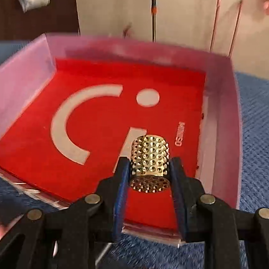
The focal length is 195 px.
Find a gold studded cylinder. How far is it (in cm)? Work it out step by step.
Pixel: (150, 163)
Edges: (130, 163), (169, 163)
Span in pixels = 169 − 130 = 39 px
Real span ≈ 2.3 cm
Distance from the camera = focal length × real span ÷ span in pixels = 195 × 2.3 ÷ 39 = 11.5 cm
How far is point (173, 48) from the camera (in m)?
0.262
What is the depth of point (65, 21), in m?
1.271
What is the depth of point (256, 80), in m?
0.332
